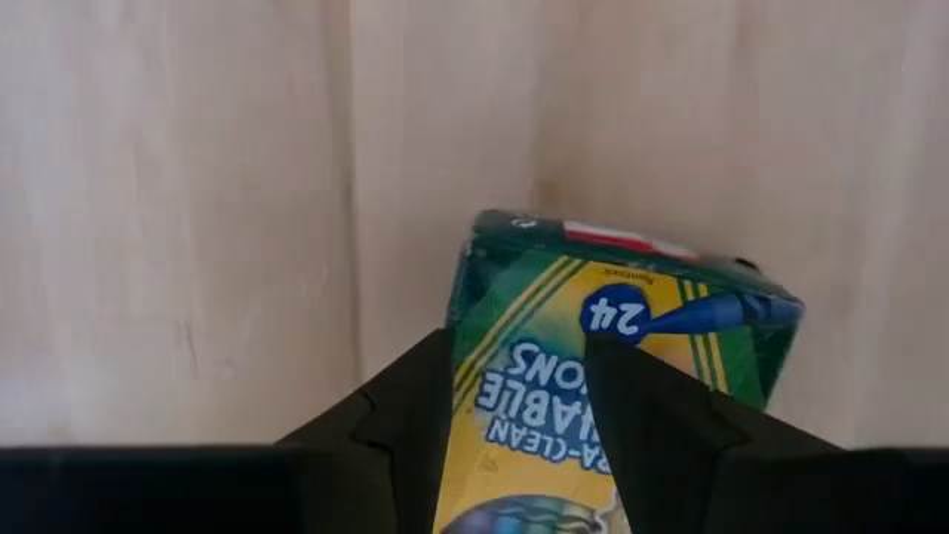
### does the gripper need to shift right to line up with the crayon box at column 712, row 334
yes

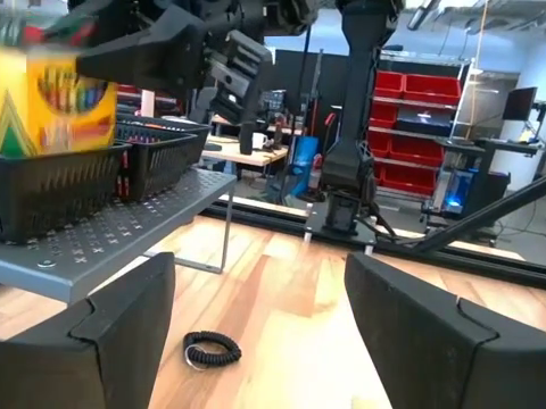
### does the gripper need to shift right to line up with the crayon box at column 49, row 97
no

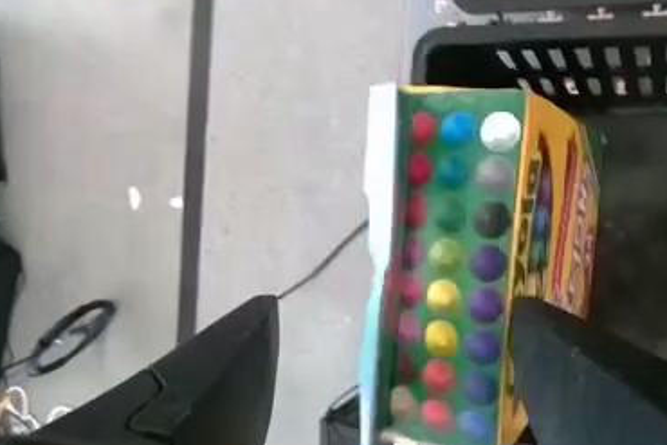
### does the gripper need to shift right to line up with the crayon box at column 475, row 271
yes

